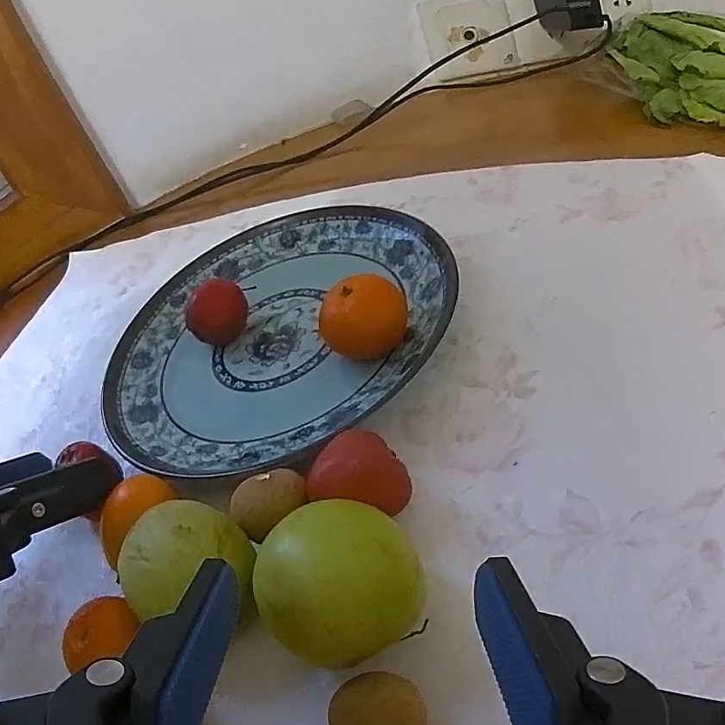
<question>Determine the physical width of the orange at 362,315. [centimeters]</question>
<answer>Around 3.6 centimeters across.</answer>
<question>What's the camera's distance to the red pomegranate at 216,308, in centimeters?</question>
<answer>About 23.4 centimeters from the camera.</answer>
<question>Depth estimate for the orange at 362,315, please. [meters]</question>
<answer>Depth: 0.195 meters.</answer>
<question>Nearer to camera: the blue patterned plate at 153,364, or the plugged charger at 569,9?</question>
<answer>the blue patterned plate</answer>
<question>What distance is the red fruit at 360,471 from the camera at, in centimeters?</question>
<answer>15.7 centimeters from the camera.</answer>
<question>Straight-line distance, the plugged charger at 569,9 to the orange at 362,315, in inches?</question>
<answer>I get 15.6 inches.</answer>
